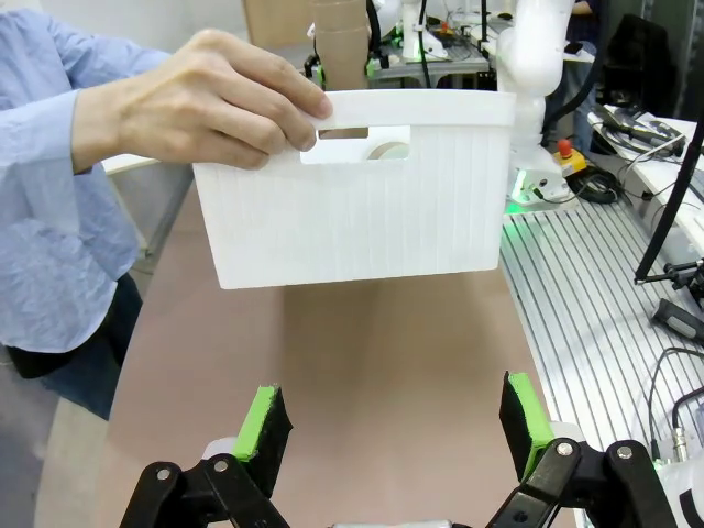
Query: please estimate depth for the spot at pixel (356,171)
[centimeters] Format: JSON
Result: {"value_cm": 26.2}
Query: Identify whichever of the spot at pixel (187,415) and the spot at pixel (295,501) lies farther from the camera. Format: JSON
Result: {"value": "spot at pixel (187,415)"}
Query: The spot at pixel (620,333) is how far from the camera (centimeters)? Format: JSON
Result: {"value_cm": 63.6}
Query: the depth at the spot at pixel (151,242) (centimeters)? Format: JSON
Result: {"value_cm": 215.2}
